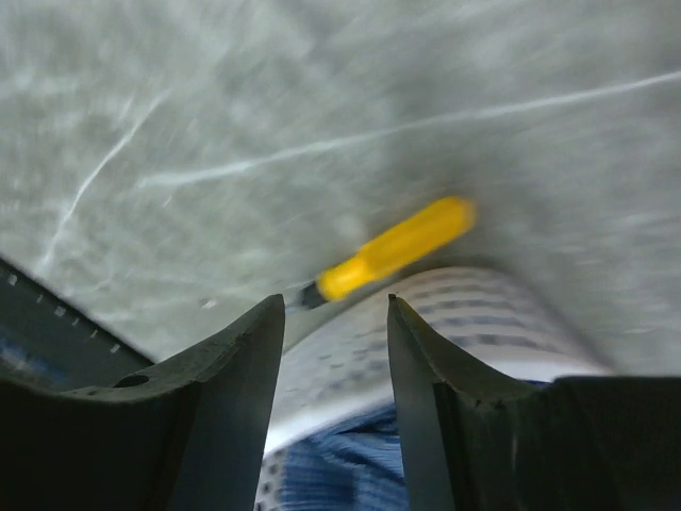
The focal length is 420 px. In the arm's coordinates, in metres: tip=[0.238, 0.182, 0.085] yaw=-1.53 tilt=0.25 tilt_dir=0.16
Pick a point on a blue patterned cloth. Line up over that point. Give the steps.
Blue patterned cloth: at (346, 467)
Where the gripper would land: (344, 205)
Gap right in the image: about 0.002 m
Gap up in the image: about -0.181 m
Image right, in the arm's axes = (cos(yaw), sin(yaw)) = (cos(-1.53), sin(-1.53)) = (0.041, -0.999)
Image up, in the arm's axes = (-sin(yaw), cos(yaw)) = (0.999, 0.041)
Move = gap right * image right + gap up * image up = 0.002 * (0.041, -0.999) + (-0.181) * (0.999, 0.041) = (-0.181, -0.009) m
New position = tip + move = (0.238, 0.182) + (-0.181, -0.009) = (0.057, 0.173) m
Length of the move = sqrt((-0.181)^2 + (-0.009)^2) = 0.181 m
Lined up to begin with (within 0.02 m)? 0.181 >= 0.02, so no
